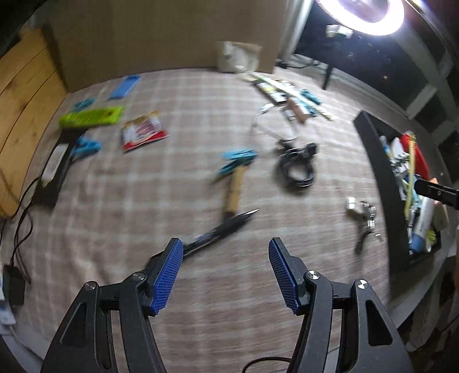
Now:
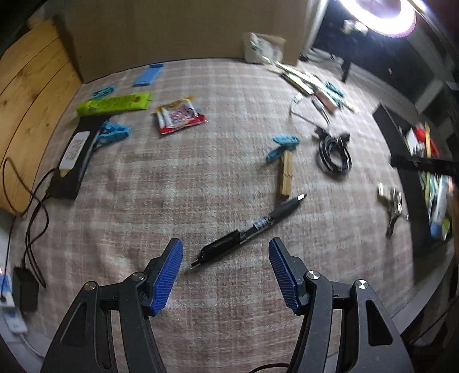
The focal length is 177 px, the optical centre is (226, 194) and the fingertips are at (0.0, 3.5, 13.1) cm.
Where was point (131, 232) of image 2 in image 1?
[97, 239]
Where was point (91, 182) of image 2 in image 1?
[67, 192]
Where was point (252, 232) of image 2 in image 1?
[195, 246]
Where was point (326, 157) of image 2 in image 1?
[286, 170]
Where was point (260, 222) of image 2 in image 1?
[204, 237]
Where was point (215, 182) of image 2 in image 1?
[167, 196]
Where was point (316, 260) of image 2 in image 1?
[266, 276]
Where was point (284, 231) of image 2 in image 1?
[228, 247]
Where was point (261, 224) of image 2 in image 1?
[205, 239]
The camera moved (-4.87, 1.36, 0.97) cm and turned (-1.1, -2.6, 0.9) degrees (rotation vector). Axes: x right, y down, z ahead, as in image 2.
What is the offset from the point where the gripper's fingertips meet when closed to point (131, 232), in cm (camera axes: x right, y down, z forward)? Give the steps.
Match in image 1: (97, 239)
Lens distortion: too large to triangulate
Estimated depth ≈ 16.7 cm
Right of the camera ≈ -10.2 cm
Down from the camera ≈ 4.0 cm
Offset = (right, down, depth) - fingertips = (-10.2, 4.0, 16.7) - (0.0, 3.5, 13.1) = (-10.2, 0.5, 3.6) cm
Between the fingers? no
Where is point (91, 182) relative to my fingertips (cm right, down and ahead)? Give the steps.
Match in image 1: (67, 192)
Lens distortion: too large to triangulate
Estimated depth ≈ 18.3 cm
Right of the camera ≈ -17.9 cm
Down from the camera ≈ -1.6 cm
Offset = (right, down, depth) - fingertips = (-17.9, -1.6, 18.3) - (0.0, 3.5, 13.1) = (-17.9, -5.1, 5.2) cm
Between the fingers? no
